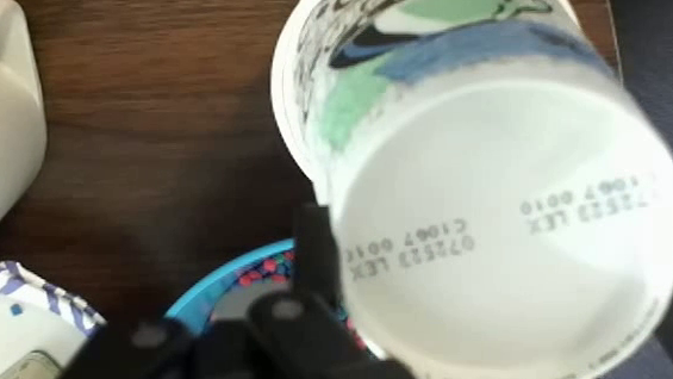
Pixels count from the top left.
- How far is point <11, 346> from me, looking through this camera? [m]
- 0.395 m
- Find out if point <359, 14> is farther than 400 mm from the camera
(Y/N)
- N
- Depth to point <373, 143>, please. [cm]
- 15.0 cm
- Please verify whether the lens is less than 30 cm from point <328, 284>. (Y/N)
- Y
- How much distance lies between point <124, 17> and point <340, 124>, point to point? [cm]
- 21.5 cm
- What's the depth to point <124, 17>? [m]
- 0.356 m
